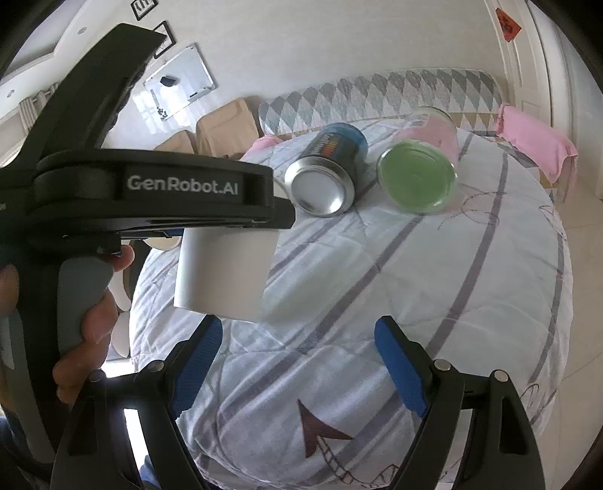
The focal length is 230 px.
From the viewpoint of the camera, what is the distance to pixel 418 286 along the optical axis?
12.4 cm

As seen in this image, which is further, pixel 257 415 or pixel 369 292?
pixel 369 292

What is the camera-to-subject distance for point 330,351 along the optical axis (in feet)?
0.380

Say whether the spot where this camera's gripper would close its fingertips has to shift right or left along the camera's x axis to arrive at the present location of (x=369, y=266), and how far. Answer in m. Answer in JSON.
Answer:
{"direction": "right", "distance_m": 0.046}

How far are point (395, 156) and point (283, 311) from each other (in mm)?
135

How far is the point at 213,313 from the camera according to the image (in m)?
0.109

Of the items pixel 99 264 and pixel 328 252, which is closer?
pixel 99 264

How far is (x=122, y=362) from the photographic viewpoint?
1.030 meters

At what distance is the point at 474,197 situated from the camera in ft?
0.507

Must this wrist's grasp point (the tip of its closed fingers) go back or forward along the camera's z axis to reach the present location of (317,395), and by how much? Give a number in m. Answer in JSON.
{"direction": "back", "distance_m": 0.029}

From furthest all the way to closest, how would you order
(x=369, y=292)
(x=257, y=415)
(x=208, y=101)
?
(x=208, y=101) → (x=369, y=292) → (x=257, y=415)

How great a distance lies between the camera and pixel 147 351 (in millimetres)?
162

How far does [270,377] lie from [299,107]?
1.366 metres

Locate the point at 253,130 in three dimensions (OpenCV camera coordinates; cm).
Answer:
(-28.0, -82.1, 131.8)

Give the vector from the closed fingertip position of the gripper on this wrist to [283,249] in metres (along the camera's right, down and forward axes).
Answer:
(-0.012, -0.044, 0.066)

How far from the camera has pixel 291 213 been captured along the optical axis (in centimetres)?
13.6

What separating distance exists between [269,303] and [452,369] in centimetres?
12.0

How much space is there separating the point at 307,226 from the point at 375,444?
0.176m

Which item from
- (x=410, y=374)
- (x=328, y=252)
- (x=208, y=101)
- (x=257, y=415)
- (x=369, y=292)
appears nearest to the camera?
(x=410, y=374)

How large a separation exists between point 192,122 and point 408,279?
6.167ft

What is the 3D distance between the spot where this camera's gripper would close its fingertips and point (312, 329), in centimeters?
0.9

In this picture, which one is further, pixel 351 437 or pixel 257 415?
pixel 257 415

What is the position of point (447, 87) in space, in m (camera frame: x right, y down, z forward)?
(0.833, -0.949, 0.816)

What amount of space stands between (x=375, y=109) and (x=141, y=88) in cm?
180.5

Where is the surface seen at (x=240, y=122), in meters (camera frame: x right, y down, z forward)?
(-0.374, -0.889, 1.307)

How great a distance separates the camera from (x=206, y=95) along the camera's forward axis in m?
1.252

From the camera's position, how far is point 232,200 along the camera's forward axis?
0.219 ft
